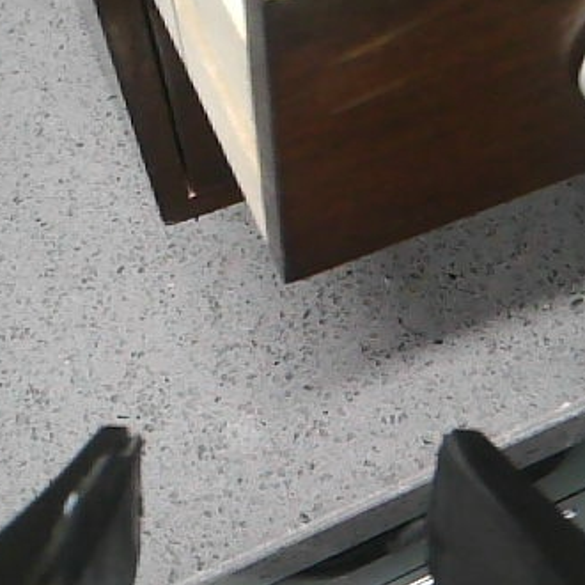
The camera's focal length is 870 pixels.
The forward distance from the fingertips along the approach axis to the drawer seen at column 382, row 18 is 25 mm.
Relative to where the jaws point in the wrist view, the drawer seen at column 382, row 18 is 58 mm up.
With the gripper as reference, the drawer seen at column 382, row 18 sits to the right.
